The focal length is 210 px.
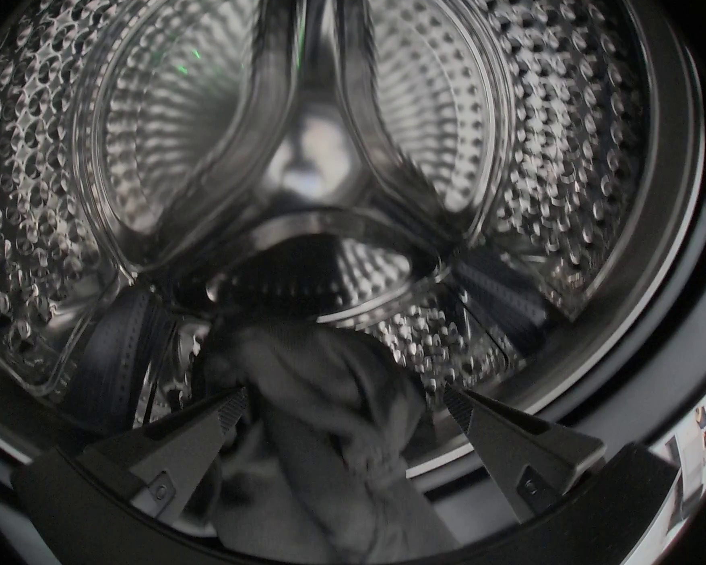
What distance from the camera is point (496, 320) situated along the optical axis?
0.686 feet

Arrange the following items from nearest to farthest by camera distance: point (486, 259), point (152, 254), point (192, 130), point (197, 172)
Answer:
1. point (192, 130)
2. point (197, 172)
3. point (152, 254)
4. point (486, 259)

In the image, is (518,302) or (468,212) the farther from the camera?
(468,212)

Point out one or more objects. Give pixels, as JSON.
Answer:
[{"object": "drum", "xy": [157, 135]}]

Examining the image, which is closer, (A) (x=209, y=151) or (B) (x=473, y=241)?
(A) (x=209, y=151)

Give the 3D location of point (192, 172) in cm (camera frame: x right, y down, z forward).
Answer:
(-13.0, -9.2, 13.1)

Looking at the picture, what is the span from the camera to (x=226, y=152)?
130 millimetres

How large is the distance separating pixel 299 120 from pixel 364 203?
96mm

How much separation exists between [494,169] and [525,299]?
162 mm

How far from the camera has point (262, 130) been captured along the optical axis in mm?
128

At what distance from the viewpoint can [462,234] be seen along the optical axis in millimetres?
277

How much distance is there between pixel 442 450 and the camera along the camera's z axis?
120 millimetres

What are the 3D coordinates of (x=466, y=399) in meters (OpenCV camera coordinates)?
(0.049, 0.050, 0.076)

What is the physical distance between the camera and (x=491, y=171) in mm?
218

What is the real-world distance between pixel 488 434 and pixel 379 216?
202mm

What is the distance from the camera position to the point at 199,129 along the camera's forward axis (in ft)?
0.369

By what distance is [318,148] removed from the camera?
0.491 feet

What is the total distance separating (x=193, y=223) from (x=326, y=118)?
14.9 centimetres
